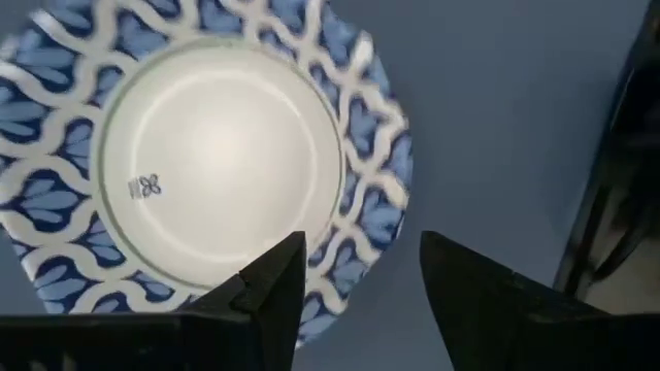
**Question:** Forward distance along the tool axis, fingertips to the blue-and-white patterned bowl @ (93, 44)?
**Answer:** 51 millimeters

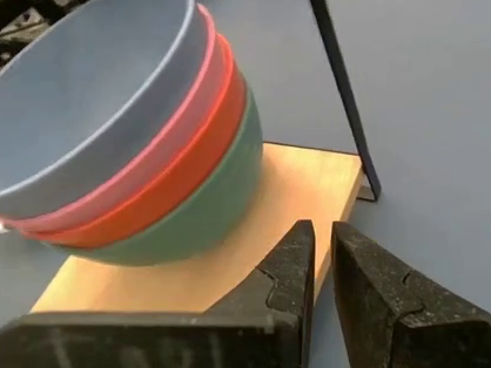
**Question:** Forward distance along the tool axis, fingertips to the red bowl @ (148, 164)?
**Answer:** 46 millimeters

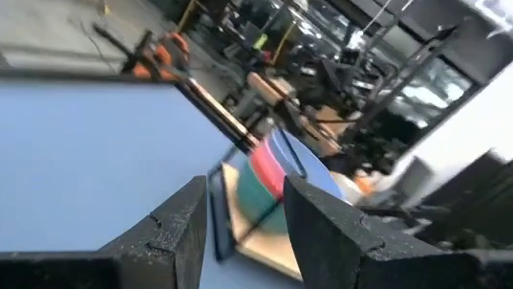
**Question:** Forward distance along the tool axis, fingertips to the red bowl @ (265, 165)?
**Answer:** 305 millimeters

